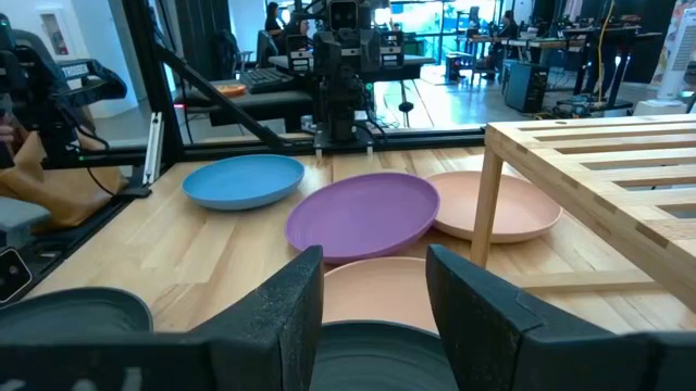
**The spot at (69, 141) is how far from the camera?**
29.0 in.

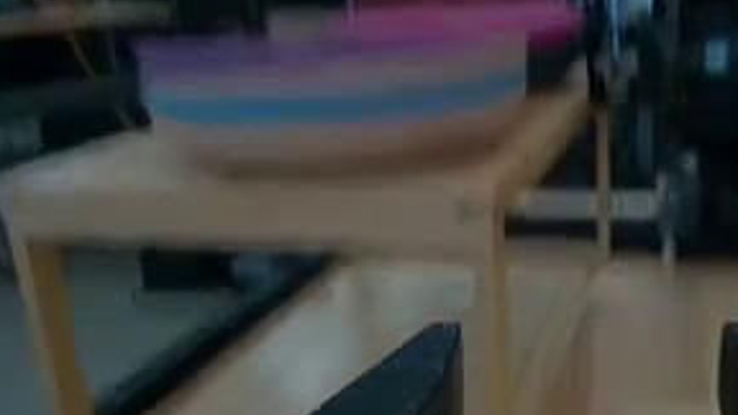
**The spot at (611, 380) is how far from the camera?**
20.3 in.

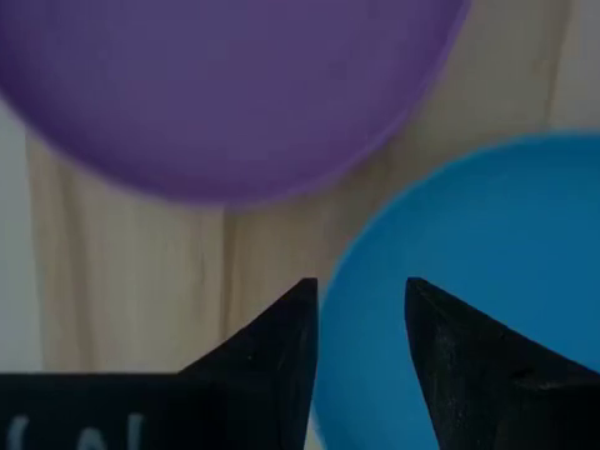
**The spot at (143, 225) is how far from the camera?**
7.8 in.

